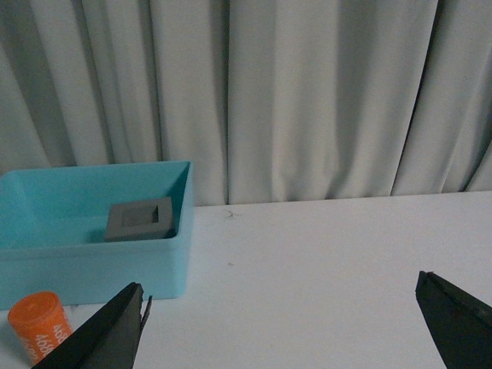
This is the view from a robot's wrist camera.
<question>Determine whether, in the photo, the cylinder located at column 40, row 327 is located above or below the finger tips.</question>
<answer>below</answer>
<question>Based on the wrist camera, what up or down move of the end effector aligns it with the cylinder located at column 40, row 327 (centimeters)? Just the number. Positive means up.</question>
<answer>-19.2</answer>
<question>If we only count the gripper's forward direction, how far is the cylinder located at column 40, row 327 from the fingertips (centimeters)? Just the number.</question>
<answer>14.7</answer>
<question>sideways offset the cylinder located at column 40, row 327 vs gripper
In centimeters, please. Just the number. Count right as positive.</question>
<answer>-19.9</answer>
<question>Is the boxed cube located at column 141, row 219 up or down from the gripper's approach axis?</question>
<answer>down</answer>
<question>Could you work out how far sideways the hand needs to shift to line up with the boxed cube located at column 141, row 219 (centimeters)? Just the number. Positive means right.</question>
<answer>-14.4</answer>
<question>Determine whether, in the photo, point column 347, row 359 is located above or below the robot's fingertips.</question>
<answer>below</answer>
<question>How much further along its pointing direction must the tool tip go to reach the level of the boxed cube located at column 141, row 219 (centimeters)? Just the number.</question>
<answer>32.4</answer>
